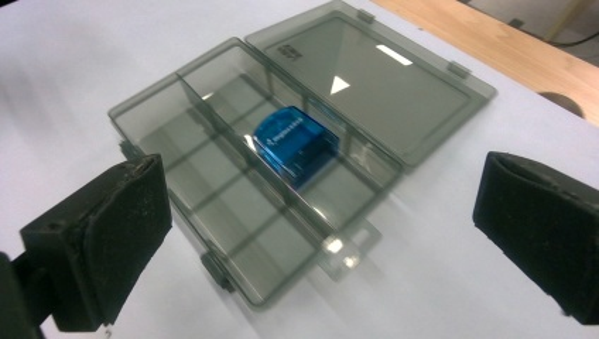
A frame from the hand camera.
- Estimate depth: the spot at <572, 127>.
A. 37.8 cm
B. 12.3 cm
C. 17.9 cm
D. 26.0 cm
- D
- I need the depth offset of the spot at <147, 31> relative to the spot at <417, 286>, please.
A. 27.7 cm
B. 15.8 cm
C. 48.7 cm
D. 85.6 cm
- B
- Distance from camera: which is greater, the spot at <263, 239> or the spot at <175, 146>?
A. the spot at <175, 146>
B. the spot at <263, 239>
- A
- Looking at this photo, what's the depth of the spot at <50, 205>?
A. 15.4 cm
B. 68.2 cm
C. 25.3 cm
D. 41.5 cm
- C
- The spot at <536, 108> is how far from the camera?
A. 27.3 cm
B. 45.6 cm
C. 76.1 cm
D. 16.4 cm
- A
